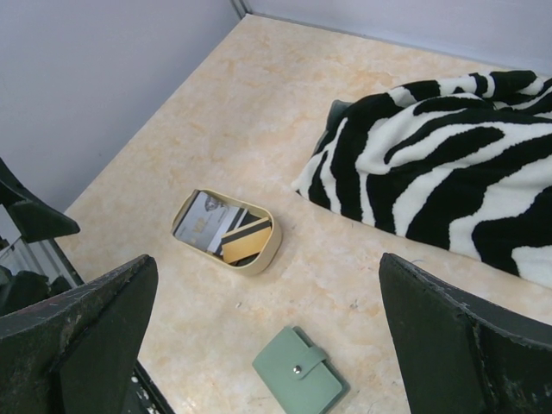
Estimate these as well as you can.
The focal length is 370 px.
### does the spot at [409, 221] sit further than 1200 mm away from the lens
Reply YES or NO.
NO

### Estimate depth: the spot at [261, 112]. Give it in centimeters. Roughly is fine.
74 cm

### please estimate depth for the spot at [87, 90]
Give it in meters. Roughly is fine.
0.81 m

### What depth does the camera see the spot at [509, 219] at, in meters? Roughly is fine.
0.44 m

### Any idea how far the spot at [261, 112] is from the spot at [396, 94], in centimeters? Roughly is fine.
29 cm

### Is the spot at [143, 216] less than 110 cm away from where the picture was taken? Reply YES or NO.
YES

